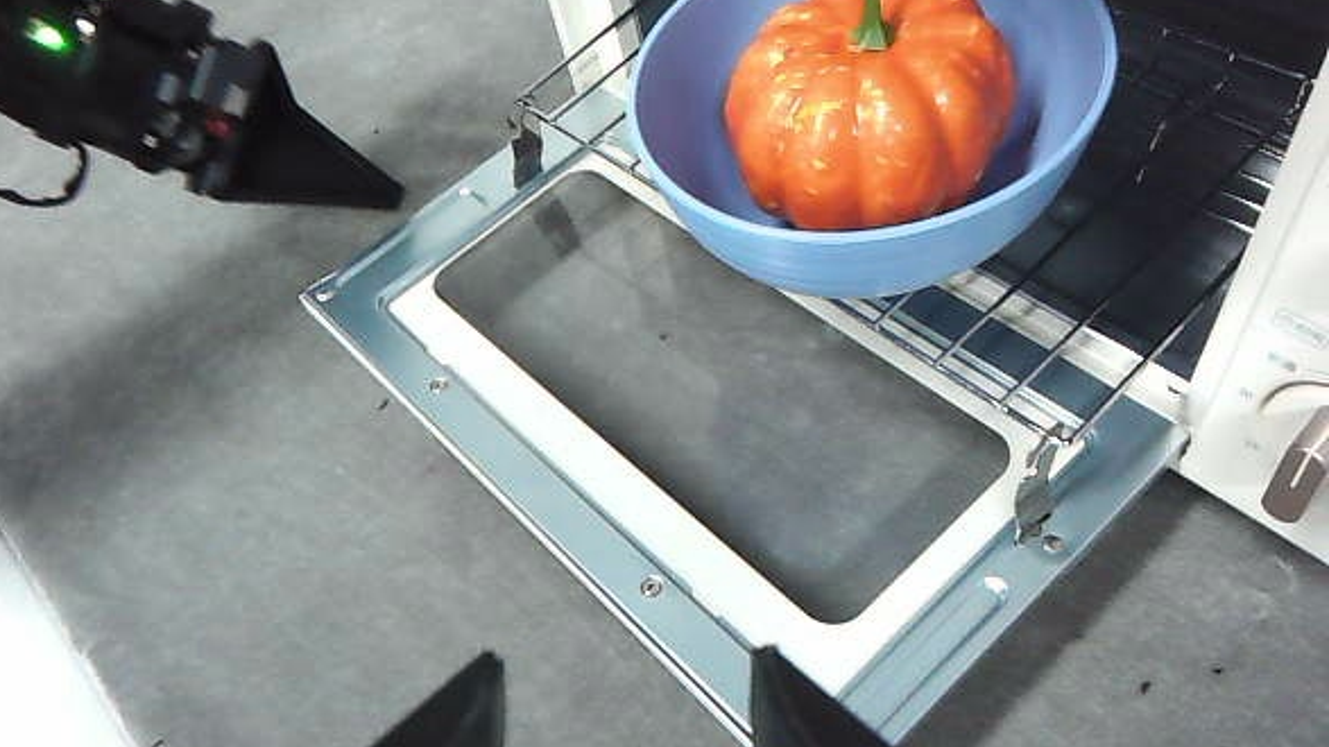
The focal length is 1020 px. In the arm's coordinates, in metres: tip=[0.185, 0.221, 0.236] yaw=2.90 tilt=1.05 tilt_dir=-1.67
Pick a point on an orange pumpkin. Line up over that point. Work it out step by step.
Orange pumpkin: pixel (868, 100)
Where the gripper would land: below the picture
Error right in the picture ≈ 0.051 m
Error up in the picture ≈ 0.194 m
Picture right, in the arm's axes = (cos(yaw), sin(yaw)) = (cos(2.90), sin(2.90)) = (-0.971, 0.239)
Picture up, in the arm's axes = (-sin(yaw), cos(yaw)) = (-0.239, -0.971)
Move = error right × picture right + error up × picture up = 0.051 × (-0.971, 0.239) + 0.194 × (-0.239, -0.971) = (-0.096, -0.176) m
Goal = tip + move = (0.185, 0.221) + (-0.096, -0.176) = (0.089, 0.045) m
Distance to move = √((-0.096)² + (-0.176)²) = 0.200 m
Already lined up (within 0.02 m)? 0.200 ≥ 0.02, so no
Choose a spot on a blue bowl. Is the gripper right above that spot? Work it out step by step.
Blue bowl: pixel (1053, 23)
Where the gripper would land: below the picture
Error right in the picture ≈ 0.105 m
Error up in the picture ≈ 0.217 m
Picture right, in the arm's axes = (cos(yaw), sin(yaw)) = (cos(2.90), sin(2.90)) = (-0.971, 0.239)
Picture up, in the arm's axes = (-sin(yaw), cos(yaw)) = (-0.239, -0.971)
Move = error right × picture right + error up × picture up = 0.105 × (-0.971, 0.239) + 0.217 × (-0.239, -0.971) = (-0.154, -0.186) m
Goal = tip + move = (0.185, 0.221) + (-0.154, -0.186) = (0.031, 0.035) m
Distance to move = √((-0.154)² + (-0.186)²) = 0.241 m
Lined up (within 0.02 m)? 0.241 ≥ 0.02, so no
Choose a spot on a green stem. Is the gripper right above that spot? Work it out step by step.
Green stem: pixel (872, 35)
Where the gripper would land: below the picture
Error right in the picture ≈ 0.056 m
Error up in the picture ≈ 0.213 m
Picture right, in the arm's axes = (cos(yaw), sin(yaw)) = (cos(2.90), sin(2.90)) = (-0.971, 0.239)
Picture up, in the arm's axes = (-sin(yaw), cos(yaw)) = (-0.239, -0.971)
Move = error right × picture right + error up × picture up = 0.056 × (-0.971, 0.239) + 0.213 × (-0.239, -0.971) = (-0.105, -0.193) m
Goal = tip + move = (0.185, 0.221) + (-0.105, -0.193) = (0.080, 0.028) m
Distance to move = √((-0.105)² + (-0.193)²) = 0.220 m
Lined up (within 0.02 m)? 0.220 ≥ 0.02, so no
